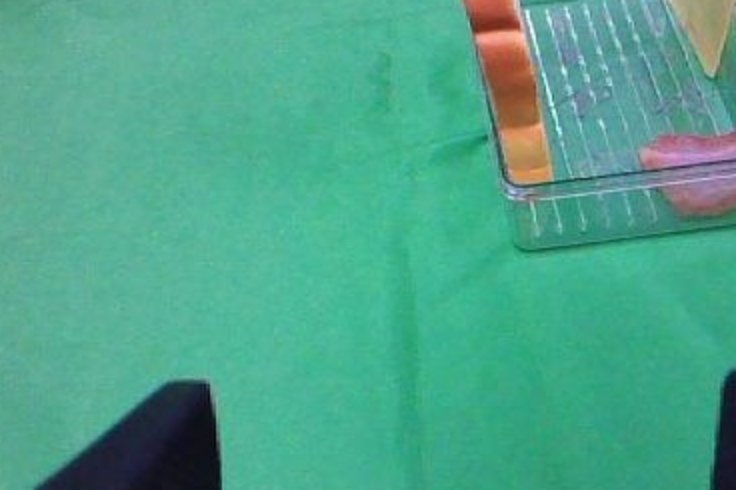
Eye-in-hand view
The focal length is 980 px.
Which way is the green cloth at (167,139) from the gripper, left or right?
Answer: Left.
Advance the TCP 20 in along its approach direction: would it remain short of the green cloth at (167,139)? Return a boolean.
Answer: False
